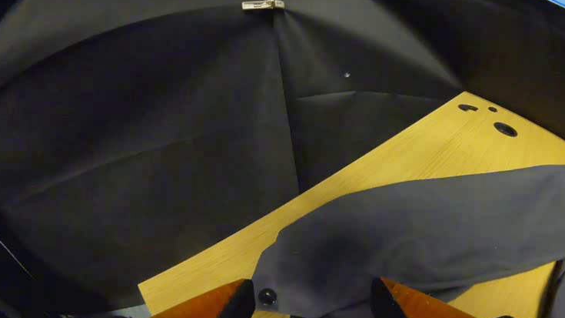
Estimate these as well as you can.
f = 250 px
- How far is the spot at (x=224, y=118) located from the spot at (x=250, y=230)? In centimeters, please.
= 41.4
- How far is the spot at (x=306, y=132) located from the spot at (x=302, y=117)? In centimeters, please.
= 5.2
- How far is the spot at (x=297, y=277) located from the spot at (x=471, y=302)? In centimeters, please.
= 16.4
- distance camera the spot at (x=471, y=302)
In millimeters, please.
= 132
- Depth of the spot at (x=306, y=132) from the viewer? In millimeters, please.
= 672
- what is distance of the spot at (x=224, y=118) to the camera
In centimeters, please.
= 59.3
